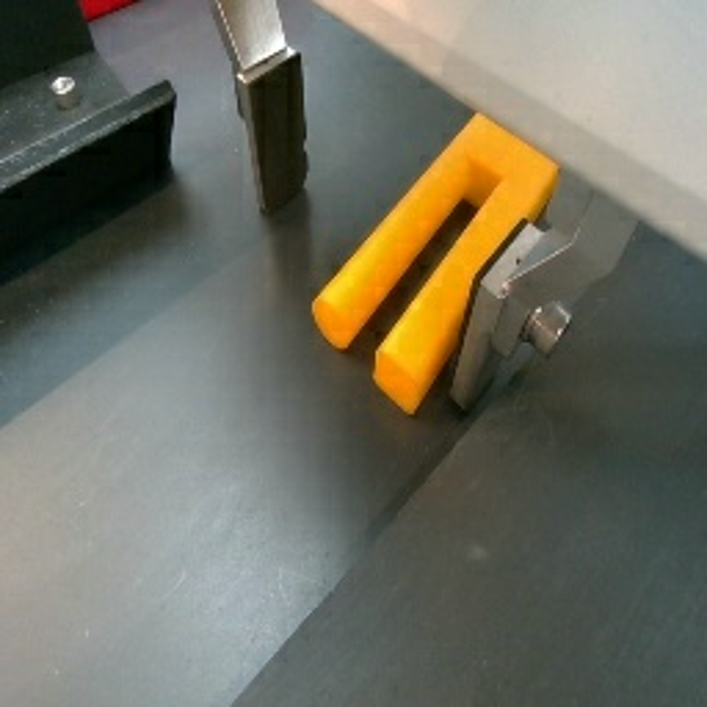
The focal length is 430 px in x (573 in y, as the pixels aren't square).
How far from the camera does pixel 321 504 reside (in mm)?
118

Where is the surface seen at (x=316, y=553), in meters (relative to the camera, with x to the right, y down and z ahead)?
(-0.008, 0.039, 0.113)

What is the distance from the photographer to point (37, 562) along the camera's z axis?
0.110 metres

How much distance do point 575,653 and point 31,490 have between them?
13.4cm

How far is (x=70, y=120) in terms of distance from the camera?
7.17 inches

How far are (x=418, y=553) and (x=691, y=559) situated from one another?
4.8cm

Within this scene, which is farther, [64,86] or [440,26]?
[64,86]

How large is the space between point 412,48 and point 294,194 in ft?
0.326

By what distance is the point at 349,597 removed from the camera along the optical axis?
95 mm

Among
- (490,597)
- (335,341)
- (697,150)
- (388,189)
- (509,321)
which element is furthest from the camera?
(388,189)

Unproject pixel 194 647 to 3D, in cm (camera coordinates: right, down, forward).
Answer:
(-3.6, 5.3, 10.3)

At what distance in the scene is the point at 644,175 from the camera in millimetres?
61

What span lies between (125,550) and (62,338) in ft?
0.207

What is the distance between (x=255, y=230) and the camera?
16.4cm

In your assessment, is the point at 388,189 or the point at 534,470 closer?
the point at 534,470

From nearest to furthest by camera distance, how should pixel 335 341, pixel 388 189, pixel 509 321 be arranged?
pixel 509 321
pixel 335 341
pixel 388 189

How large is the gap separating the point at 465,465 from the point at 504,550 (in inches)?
0.95

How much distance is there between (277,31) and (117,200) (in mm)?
81

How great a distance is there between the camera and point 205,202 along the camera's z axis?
170mm

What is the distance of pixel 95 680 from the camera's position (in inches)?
3.91

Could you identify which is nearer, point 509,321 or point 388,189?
point 509,321

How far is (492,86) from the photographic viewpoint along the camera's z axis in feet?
0.232

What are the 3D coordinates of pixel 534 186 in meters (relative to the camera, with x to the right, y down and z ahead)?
(0.068, -0.045, 0.154)
